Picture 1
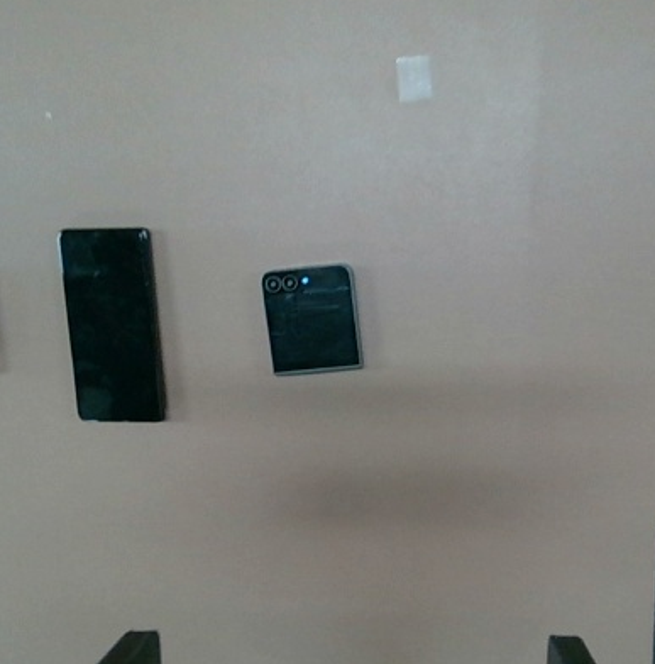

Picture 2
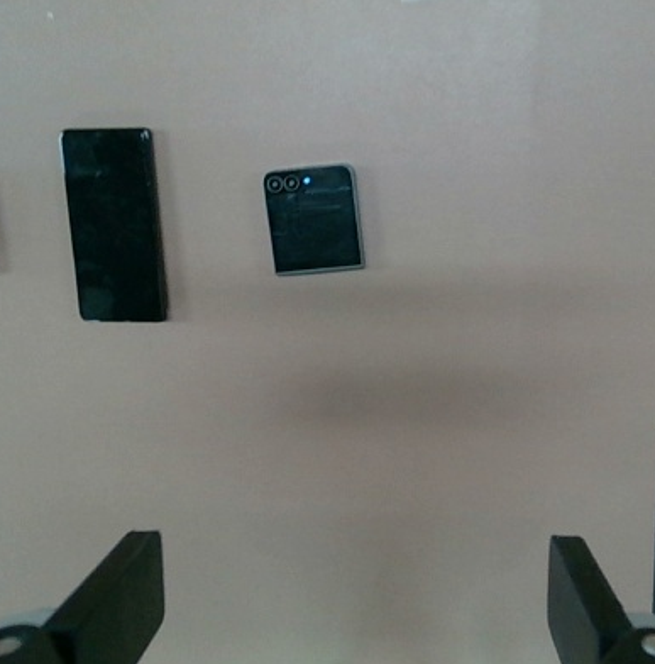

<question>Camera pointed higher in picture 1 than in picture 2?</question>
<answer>Yes</answer>
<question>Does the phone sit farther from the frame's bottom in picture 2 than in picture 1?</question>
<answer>Yes</answer>
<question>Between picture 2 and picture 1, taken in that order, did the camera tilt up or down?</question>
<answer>Up</answer>
